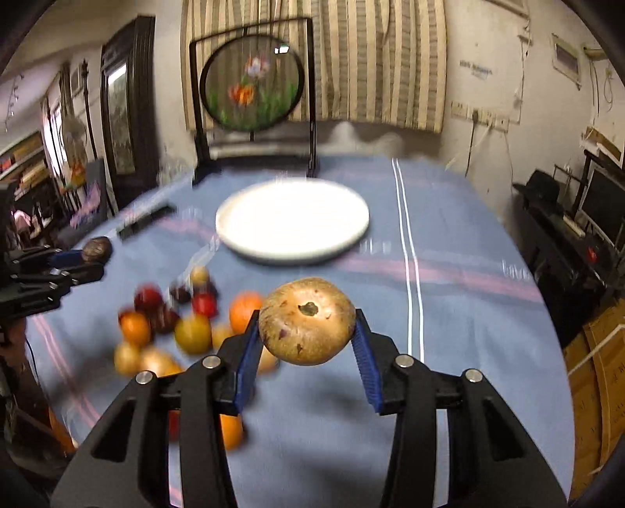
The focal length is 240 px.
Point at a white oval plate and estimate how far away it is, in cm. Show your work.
Position in the image: (289, 219)
Opposite edges: (215, 219), (368, 219)
Size in the image = 368 - 215 = 153 px
Real size ≈ 25.0 cm
Depth = focal length × real size / size in the image = 240 × 25.0 / 153 = 39.2 cm
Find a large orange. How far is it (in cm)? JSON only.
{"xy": [246, 302], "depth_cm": 23.3}
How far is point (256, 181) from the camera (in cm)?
59.3
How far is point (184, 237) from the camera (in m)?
0.398
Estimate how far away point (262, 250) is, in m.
0.305
